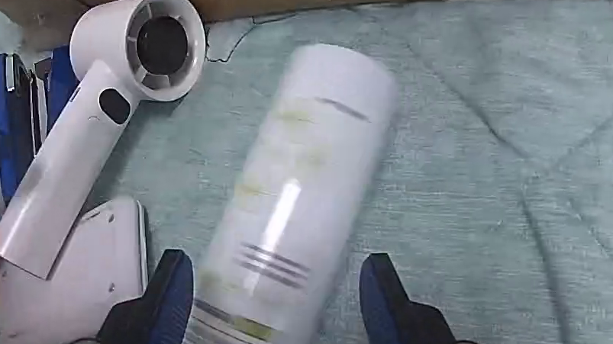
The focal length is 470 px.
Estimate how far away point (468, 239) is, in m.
0.150
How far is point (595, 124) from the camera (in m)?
0.148
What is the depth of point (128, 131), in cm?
25.2
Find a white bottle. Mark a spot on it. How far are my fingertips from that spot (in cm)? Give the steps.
Where the fingertips would meet: at (280, 260), depth ≈ 12.9 cm
White bottle: at (286, 220), depth ≈ 14.9 cm
Ahead = object depth - fingertip depth = 14.9 - 12.9 = 2.0 cm
Right of the fingertips ≈ 0.2 cm
Down from the fingertips ≈ -0.8 cm
Distance = sqrt(ahead^2 + right^2 + down^2) = sqrt(2.0^2 + 0.2^2 + (-0.8)^2) = 2.2 cm
